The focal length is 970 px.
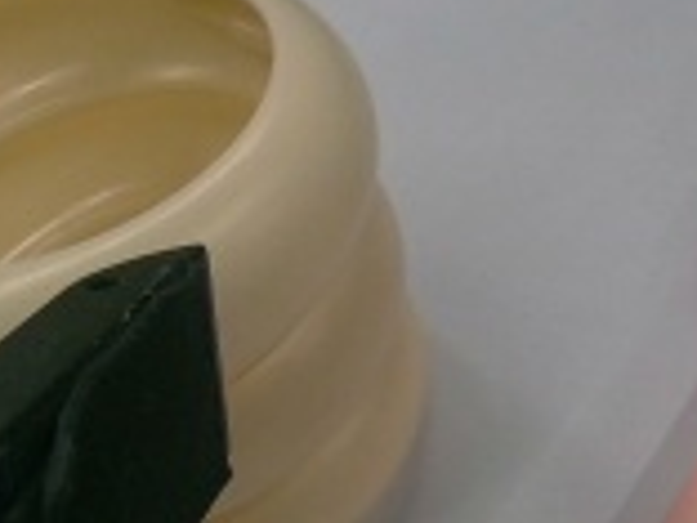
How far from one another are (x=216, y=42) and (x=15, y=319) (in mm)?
79

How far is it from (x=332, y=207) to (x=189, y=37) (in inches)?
2.46

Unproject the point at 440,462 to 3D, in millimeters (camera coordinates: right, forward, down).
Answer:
(21, 222, 46)

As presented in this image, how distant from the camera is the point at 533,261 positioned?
25.7 cm

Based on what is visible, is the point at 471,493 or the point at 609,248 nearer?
the point at 471,493

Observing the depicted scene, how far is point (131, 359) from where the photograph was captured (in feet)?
0.278

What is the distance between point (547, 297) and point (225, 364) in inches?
4.47

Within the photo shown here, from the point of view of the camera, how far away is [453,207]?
0.276 metres

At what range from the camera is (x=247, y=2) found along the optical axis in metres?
0.181

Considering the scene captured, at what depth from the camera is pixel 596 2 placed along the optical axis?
32.8 cm

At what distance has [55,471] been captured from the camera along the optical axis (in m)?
0.074

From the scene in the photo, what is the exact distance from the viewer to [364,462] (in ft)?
0.654

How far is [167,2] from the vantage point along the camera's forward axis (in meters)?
0.199

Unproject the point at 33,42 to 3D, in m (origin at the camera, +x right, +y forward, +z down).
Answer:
(-0.061, 0.208, -0.043)

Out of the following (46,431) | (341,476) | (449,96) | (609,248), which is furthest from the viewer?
(449,96)

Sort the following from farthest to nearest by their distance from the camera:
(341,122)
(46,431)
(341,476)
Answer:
(341,476) → (341,122) → (46,431)

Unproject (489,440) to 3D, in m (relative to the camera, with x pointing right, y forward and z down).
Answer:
(0.033, 0.223, 0.042)

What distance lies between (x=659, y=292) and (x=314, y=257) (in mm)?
118

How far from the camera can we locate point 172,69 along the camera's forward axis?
8.27 inches

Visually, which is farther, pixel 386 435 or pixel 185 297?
pixel 386 435

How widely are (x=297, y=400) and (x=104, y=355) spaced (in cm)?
9.3

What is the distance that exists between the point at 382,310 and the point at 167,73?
68 mm

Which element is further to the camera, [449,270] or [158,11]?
[449,270]
